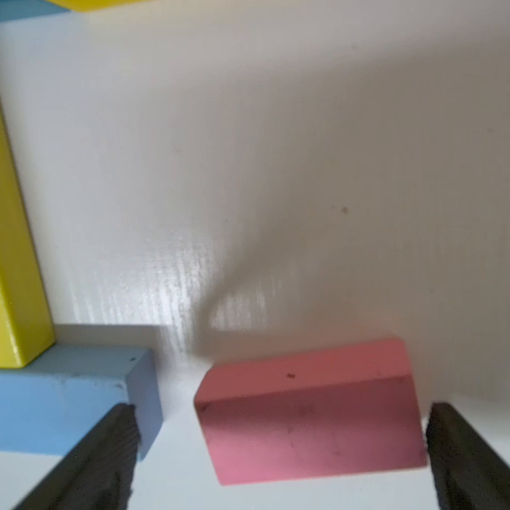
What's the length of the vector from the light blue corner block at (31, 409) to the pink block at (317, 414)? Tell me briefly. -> Close to 3.4 in.
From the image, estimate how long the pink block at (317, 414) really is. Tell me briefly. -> Estimated 2.2 in.
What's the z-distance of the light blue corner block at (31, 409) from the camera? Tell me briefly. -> 4.4 in or so.
